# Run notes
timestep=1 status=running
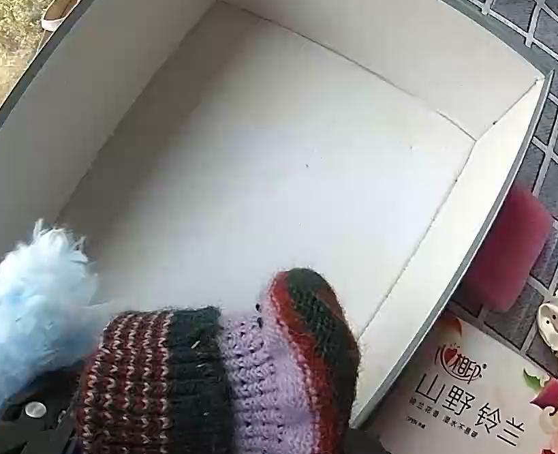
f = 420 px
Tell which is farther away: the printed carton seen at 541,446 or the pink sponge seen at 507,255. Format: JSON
{"value": "pink sponge"}

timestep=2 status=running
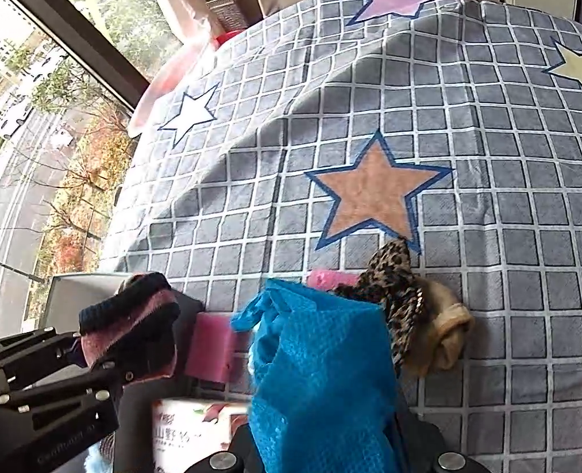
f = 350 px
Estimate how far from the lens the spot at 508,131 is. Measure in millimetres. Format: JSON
{"value_mm": 327}

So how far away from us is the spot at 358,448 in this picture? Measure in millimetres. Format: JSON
{"value_mm": 72}

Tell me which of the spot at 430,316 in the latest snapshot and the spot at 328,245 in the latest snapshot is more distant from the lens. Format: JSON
{"value": "spot at 328,245 in the latest snapshot"}

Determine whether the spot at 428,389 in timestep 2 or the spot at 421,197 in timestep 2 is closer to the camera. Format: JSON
{"value": "spot at 428,389 in timestep 2"}

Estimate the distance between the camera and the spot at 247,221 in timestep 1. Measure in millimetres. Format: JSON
{"value_mm": 238}

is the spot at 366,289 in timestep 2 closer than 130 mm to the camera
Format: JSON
{"value": false}

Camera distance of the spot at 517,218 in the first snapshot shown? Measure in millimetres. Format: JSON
{"value_mm": 214}

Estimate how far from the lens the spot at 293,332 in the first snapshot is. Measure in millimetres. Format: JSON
{"value_mm": 84}

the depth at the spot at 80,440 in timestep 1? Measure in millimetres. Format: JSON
{"value_mm": 78}

